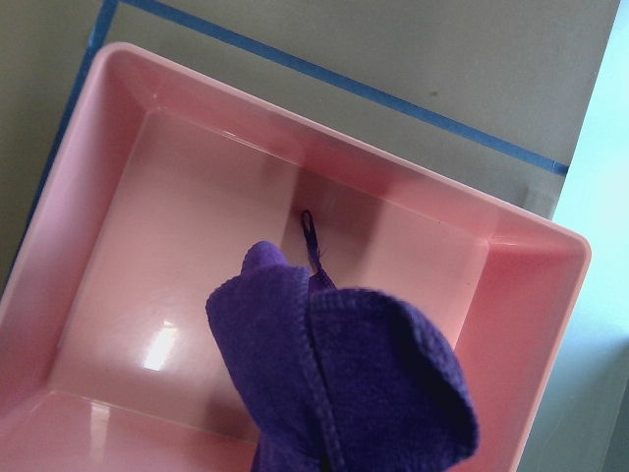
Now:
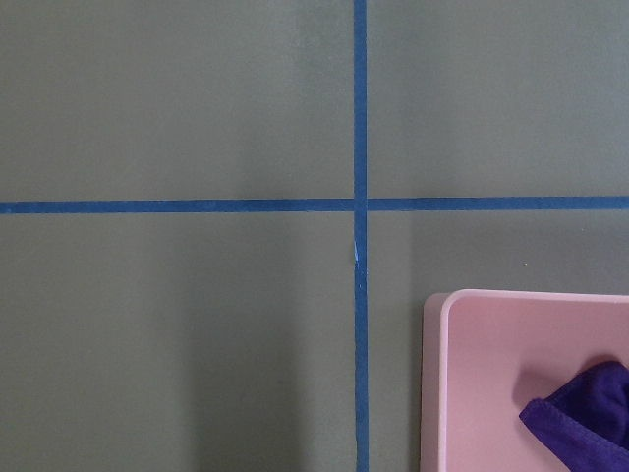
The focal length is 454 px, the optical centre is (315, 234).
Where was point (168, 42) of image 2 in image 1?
out of view
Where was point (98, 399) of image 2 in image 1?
out of view
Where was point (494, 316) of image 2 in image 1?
[210, 148]
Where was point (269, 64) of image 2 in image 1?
out of view
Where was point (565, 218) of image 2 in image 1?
[308, 84]
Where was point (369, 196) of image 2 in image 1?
out of view
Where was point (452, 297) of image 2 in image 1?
[111, 47]
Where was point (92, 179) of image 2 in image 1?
out of view
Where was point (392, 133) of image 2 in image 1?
out of view
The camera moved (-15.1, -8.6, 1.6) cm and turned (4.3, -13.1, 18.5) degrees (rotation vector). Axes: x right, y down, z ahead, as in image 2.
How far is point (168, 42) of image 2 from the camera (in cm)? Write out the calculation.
In image 1: out of view, so can't triangulate
Depth by eye: about 37.5 cm
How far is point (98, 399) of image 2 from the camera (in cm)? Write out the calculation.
In image 1: out of view, so can't triangulate
Depth by eye: about 36.4 cm
